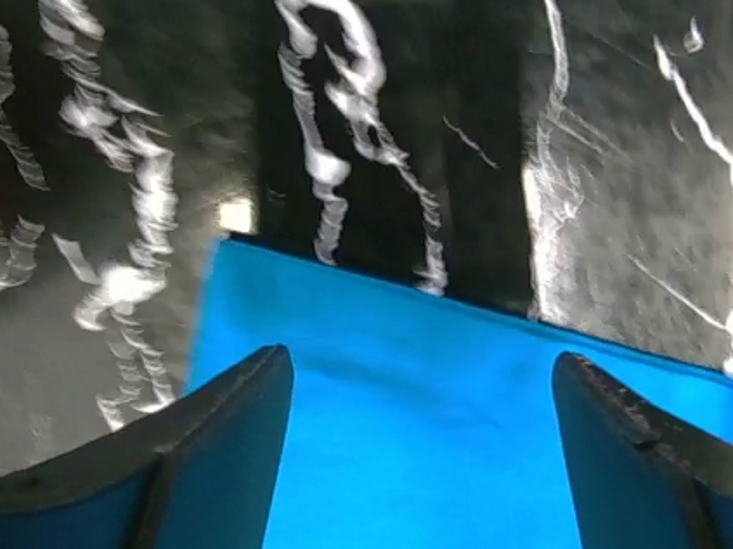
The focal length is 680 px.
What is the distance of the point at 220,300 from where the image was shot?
167 millimetres

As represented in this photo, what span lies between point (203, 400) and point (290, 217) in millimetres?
61

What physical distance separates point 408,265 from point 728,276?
0.264 ft

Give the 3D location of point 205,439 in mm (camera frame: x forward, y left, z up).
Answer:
(96, 22, -23)

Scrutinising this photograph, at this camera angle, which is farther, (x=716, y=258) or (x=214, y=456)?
(x=716, y=258)

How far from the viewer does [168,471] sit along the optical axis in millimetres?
84

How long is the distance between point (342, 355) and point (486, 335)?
0.036m

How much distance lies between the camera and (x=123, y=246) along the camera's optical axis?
0.164 m

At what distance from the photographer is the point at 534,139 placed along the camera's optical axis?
0.153 metres

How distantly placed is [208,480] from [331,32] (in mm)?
96

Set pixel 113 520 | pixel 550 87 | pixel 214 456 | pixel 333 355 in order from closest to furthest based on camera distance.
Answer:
pixel 113 520 < pixel 214 456 < pixel 550 87 < pixel 333 355

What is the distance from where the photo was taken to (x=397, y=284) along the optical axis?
6.44 inches

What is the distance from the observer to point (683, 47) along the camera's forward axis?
145 mm

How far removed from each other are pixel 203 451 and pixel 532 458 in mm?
108

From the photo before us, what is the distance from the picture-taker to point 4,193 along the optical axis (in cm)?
16.1

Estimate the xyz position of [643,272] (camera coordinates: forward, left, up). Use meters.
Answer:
(0.161, -0.069, 0.000)

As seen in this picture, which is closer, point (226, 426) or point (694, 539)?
point (694, 539)

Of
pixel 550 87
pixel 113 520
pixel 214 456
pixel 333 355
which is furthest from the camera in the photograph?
pixel 333 355

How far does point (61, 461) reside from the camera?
86 millimetres

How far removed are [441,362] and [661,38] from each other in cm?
9.1

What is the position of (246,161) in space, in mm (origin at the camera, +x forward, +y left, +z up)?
(157, 27, 26)

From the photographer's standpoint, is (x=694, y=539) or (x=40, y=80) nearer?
(x=694, y=539)

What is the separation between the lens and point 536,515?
0.183m
